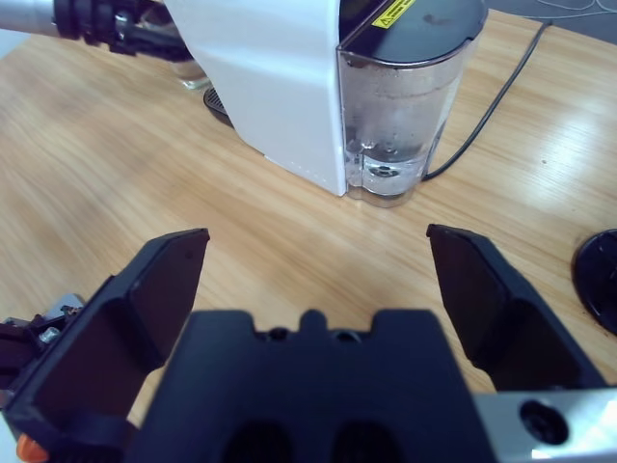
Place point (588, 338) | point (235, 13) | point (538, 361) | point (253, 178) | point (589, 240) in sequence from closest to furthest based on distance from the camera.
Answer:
point (538, 361) < point (235, 13) < point (588, 338) < point (589, 240) < point (253, 178)

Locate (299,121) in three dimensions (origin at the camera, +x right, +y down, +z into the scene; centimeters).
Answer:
(-1.5, -11.5, 26.5)

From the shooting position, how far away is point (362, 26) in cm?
19.0

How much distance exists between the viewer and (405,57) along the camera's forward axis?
6.81 inches

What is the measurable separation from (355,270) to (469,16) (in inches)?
8.49

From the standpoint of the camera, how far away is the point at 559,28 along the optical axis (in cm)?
40.3

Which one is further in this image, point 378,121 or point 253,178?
point 253,178

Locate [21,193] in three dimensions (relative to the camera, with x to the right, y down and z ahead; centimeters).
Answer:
(-44.4, -7.8, 41.8)

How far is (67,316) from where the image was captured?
279 mm

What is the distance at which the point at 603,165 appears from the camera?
304mm

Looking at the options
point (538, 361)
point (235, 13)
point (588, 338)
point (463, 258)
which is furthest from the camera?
point (588, 338)

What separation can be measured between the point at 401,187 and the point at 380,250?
6.8 centimetres

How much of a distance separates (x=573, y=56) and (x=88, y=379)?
0.587 meters

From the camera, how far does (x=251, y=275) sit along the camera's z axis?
309 millimetres

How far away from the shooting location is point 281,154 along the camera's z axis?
0.342m

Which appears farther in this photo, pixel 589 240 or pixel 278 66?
pixel 589 240

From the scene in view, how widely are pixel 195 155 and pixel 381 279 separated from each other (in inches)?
11.87

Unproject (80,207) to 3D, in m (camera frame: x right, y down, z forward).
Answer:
(-0.320, -0.050, 0.386)

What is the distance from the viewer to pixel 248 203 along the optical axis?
1.148 feet

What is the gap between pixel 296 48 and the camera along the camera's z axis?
0.663 ft

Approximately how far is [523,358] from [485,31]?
53.2 centimetres

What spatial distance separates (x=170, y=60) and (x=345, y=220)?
0.914 feet

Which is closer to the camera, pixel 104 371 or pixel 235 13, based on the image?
pixel 104 371
